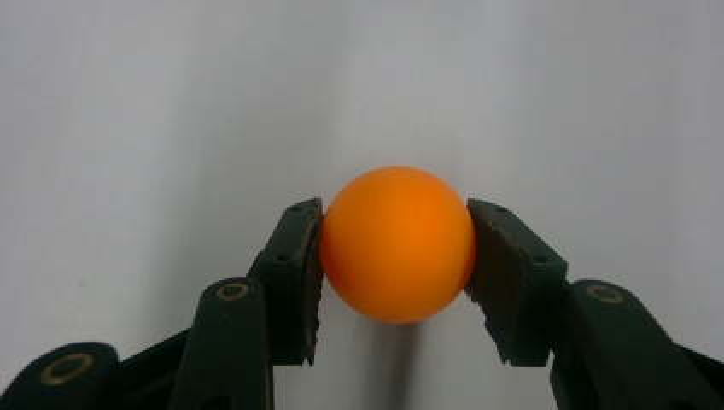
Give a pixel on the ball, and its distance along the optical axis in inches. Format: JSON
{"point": [397, 245], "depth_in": 3}
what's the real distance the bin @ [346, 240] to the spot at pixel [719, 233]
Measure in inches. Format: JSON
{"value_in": null}
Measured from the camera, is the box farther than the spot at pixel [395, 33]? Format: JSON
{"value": null}
